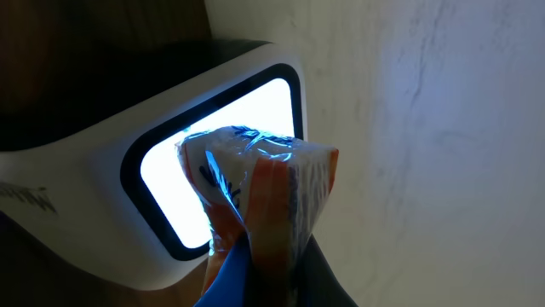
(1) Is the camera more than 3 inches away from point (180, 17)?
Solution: yes
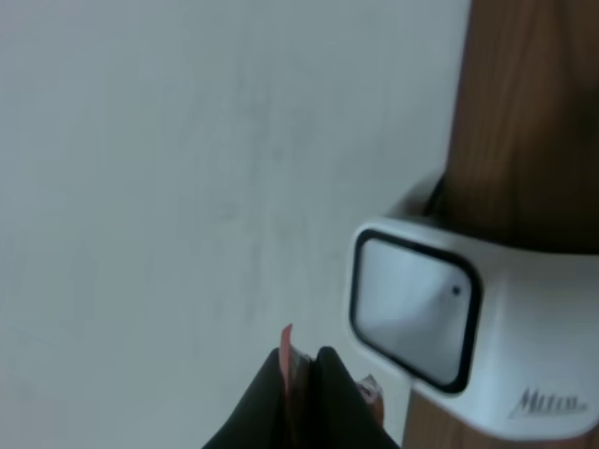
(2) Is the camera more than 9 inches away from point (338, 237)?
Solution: yes
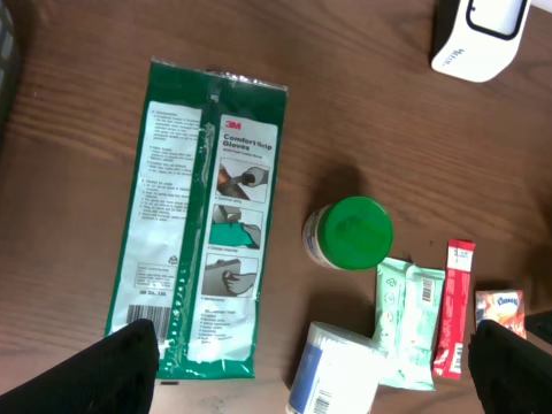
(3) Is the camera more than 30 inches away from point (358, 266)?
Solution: no
